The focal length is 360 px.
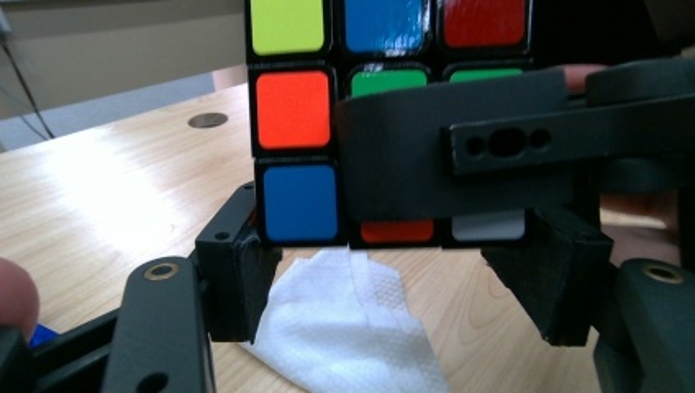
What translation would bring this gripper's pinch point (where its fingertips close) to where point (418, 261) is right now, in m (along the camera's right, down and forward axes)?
(0.042, 0.045, 0.149)

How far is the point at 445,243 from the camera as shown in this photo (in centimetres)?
7.3

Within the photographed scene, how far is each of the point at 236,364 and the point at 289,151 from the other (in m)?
0.167

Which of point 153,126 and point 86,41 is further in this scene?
point 86,41

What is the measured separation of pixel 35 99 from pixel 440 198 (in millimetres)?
1661

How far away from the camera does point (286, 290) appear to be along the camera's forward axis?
235 mm

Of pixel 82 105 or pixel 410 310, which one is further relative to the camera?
pixel 82 105

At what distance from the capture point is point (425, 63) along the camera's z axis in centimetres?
6.8

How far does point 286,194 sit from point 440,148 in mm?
32

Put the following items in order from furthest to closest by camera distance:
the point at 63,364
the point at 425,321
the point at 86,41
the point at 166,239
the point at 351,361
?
the point at 86,41
the point at 166,239
the point at 425,321
the point at 351,361
the point at 63,364

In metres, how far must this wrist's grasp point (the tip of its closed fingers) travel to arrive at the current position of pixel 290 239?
0.043

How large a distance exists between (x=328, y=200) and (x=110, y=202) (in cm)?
31.5

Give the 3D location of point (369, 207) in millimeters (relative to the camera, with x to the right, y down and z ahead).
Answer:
(4, 2, 64)

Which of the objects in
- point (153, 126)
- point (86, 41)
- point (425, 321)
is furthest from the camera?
point (86, 41)

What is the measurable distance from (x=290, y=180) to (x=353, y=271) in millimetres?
184

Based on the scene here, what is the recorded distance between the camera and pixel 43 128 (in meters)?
1.293

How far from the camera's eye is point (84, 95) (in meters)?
1.363

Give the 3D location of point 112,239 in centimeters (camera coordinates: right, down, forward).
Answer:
(-18.2, 3.4, 27.4)

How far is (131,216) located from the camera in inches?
11.64

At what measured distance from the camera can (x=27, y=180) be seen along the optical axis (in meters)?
0.337

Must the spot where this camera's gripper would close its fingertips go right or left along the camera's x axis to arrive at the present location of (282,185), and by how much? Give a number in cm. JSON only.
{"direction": "left", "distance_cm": 2.3}

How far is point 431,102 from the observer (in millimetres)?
59

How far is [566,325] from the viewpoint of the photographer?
73 mm

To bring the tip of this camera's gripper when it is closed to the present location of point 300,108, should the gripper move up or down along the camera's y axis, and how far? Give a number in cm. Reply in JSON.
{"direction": "up", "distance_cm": 1.9}

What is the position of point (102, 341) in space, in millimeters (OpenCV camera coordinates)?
(-45, 27, 65)

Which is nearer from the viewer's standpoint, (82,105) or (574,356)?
(574,356)

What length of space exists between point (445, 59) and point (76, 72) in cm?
166.2
